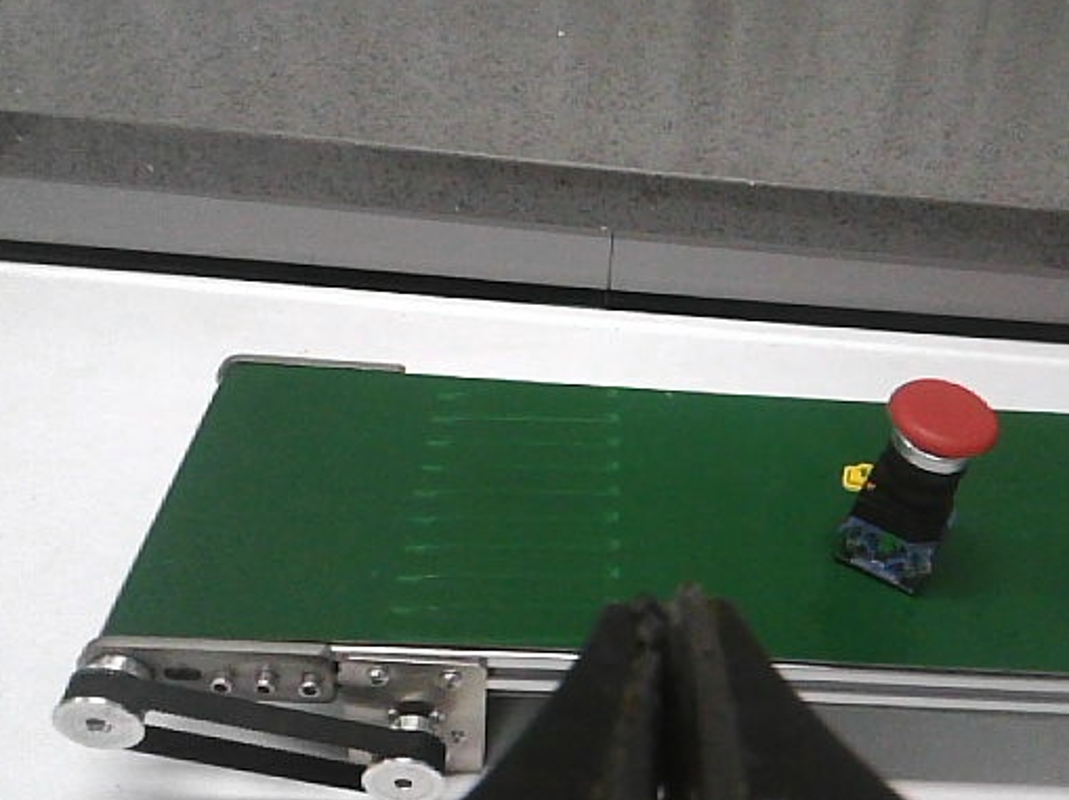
- Before I do anything, I need to know how wide the red button is.
- 3.7 centimeters
- What distance separates the red button from the camera?
- 35.9 centimeters
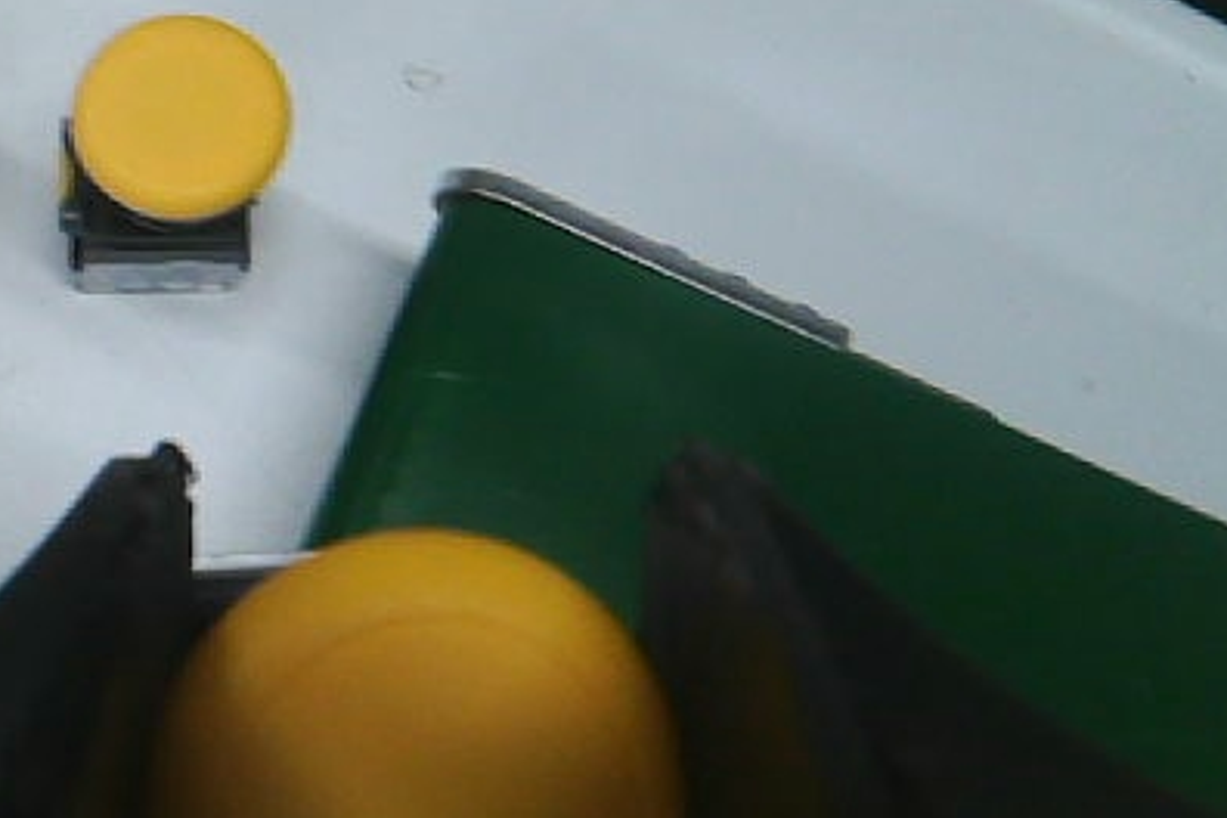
- Before I do anything, I need to know how wide the yellow button @ column 181, row 103 is.
- 3.7 centimeters
- What distance separates the yellow button @ column 181, row 103 from the camera?
- 26.6 centimeters
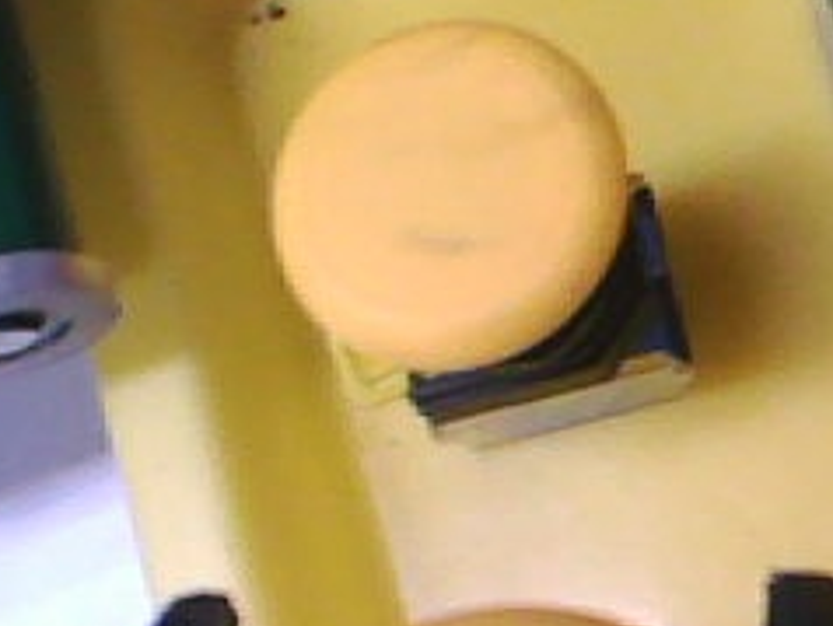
- Before I do anything, I need to know how wide the yellow domed button @ column 453, row 176 is.
- 3.8 centimeters
- What distance separates the yellow domed button @ column 453, row 176 from the camera?
- 17.8 centimeters
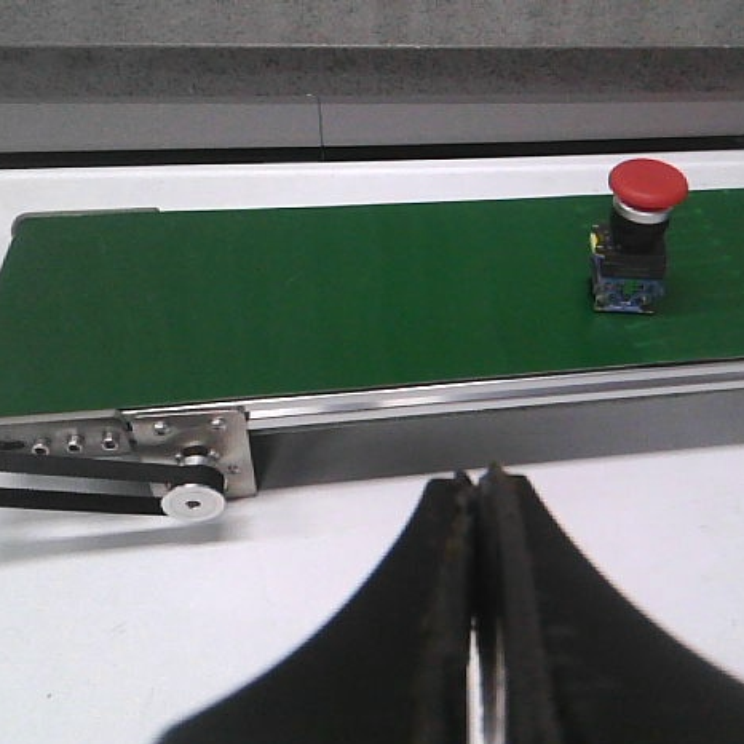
- What distance separates the red button from the camera?
- 38.0 centimeters
